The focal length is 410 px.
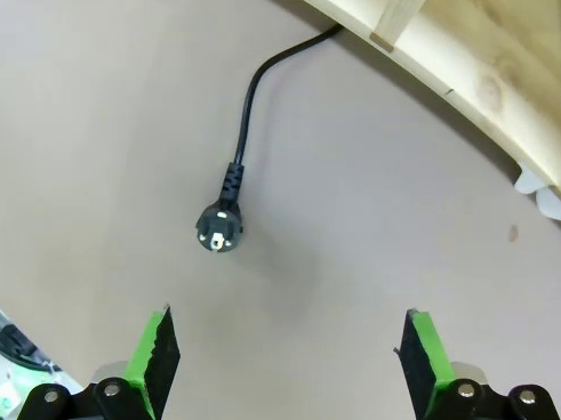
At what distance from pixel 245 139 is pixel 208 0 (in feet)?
0.475

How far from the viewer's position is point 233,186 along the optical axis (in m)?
0.326

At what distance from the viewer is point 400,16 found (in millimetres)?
237

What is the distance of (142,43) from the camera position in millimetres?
347

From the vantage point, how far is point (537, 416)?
7.5 centimetres

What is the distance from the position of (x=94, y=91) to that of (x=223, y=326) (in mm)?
243

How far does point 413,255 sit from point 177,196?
0.207 meters

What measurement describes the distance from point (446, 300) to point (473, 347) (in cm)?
5.7

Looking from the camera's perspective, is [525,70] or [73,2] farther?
[73,2]

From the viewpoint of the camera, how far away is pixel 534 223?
0.343 meters

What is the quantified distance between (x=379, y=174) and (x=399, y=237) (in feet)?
0.187

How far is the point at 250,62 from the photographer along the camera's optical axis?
0.346m

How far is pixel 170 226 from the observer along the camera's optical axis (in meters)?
0.344

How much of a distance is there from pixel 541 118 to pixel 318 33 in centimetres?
20.4

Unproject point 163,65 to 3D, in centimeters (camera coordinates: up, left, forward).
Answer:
(13.0, 10.4, 34.7)

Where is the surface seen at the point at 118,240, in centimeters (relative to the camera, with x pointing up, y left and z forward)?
(-2.7, 14.2, 34.3)

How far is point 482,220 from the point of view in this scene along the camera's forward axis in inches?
13.50

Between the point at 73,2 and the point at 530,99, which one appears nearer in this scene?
the point at 530,99

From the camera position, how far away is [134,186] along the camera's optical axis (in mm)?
344

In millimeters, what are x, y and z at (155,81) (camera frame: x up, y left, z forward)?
(115, 111, 346)
